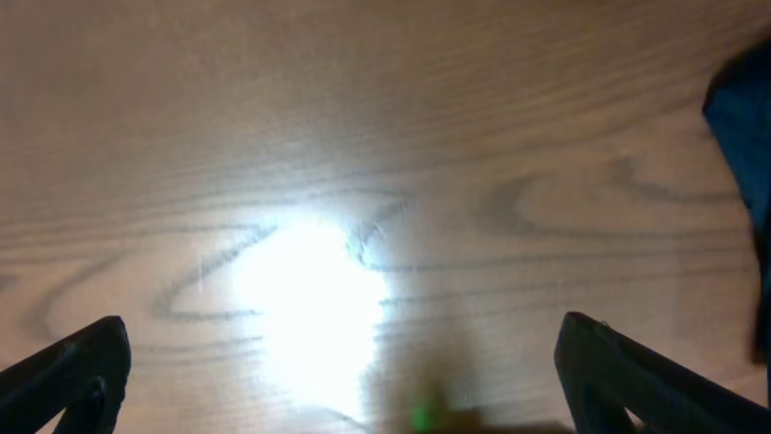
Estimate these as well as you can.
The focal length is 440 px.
Query: Relative to the gripper, is the navy garment seen at column 736, row 110 on the left? (Y/N)
Result: N
Query: I want to know how far the navy garment seen at column 736, row 110 is from the camera. Round it.
Result: 24 cm
